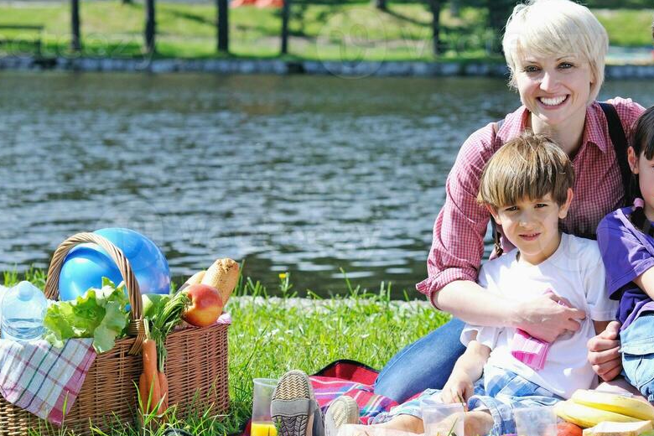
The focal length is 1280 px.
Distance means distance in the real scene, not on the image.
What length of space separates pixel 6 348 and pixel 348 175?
11.8 meters

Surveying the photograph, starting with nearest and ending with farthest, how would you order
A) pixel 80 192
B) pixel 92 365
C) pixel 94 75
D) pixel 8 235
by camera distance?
pixel 92 365 → pixel 8 235 → pixel 80 192 → pixel 94 75

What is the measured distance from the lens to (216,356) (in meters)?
4.79

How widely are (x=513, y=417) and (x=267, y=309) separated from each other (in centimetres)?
236

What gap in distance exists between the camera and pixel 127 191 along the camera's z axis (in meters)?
14.7

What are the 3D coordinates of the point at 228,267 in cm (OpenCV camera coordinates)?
(-38, 19, 502)

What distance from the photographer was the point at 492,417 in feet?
14.1

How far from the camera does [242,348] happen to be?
5.60m

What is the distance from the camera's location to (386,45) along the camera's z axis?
4181 centimetres

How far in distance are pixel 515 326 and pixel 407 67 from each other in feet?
106

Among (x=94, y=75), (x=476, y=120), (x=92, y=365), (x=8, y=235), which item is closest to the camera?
(x=92, y=365)

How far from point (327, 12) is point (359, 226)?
33.5 m

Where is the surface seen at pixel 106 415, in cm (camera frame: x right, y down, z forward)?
(-76, 68, 446)

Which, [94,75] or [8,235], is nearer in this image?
[8,235]

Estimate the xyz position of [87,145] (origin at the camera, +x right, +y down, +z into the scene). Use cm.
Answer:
(-347, -105, 1887)

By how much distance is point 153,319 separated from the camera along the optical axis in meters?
4.60

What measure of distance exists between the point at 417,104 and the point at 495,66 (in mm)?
10624

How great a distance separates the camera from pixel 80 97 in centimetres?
2678

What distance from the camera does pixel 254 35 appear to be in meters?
42.0

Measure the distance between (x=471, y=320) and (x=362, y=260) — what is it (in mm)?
6031

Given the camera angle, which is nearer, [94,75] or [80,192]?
[80,192]

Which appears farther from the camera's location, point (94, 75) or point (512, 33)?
point (94, 75)

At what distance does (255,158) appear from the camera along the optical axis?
1765cm
